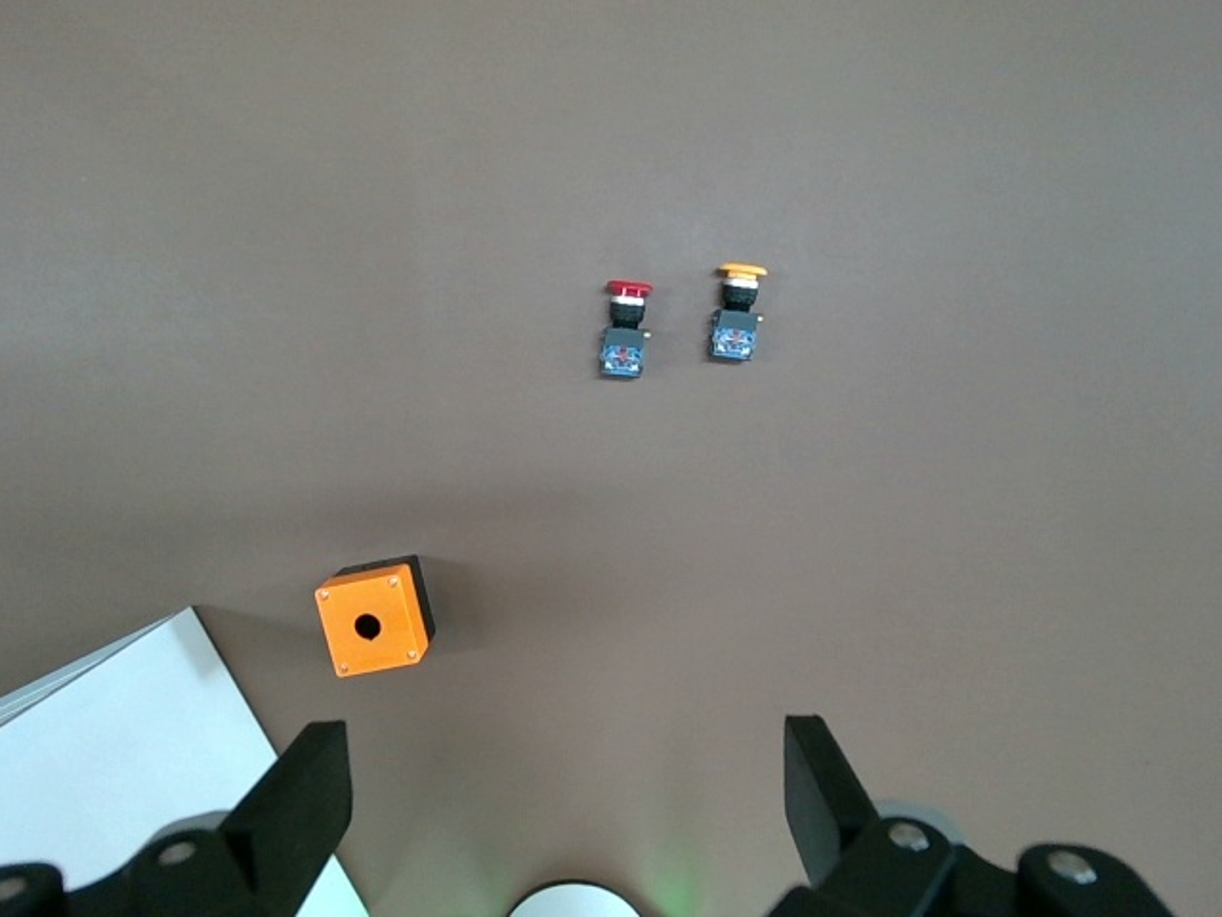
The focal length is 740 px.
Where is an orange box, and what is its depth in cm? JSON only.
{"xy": [375, 612], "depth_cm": 60.1}
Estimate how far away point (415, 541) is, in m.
0.657
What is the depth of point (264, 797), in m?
0.119
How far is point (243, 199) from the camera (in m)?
0.611
